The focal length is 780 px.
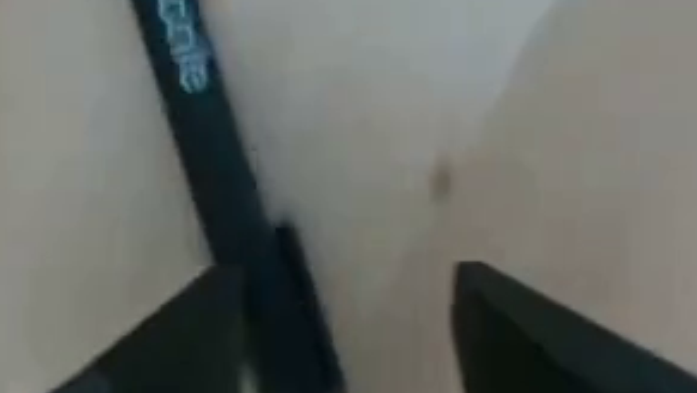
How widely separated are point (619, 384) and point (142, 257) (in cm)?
7.2

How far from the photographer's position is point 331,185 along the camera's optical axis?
119 mm

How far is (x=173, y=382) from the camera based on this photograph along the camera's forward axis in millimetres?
70

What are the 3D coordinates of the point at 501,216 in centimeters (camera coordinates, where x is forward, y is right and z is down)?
(12.2, 2.3, 0.3)

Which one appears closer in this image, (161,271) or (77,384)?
(77,384)

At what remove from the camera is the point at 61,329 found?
0.117 metres

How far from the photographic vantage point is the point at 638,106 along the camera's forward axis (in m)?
0.122

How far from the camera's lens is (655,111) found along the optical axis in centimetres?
12.2

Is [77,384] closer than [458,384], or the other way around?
[77,384]

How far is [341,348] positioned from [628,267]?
0.151 ft

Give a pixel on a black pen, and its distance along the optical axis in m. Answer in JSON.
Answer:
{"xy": [192, 111], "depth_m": 0.113}

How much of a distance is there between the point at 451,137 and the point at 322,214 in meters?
0.023

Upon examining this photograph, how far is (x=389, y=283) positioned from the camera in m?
0.121

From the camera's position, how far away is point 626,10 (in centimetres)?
12.1

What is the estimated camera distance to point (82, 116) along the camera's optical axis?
11.5 centimetres

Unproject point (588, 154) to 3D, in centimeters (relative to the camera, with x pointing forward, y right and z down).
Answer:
(12.2, 3.6, -0.7)

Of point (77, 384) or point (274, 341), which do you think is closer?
point (77, 384)
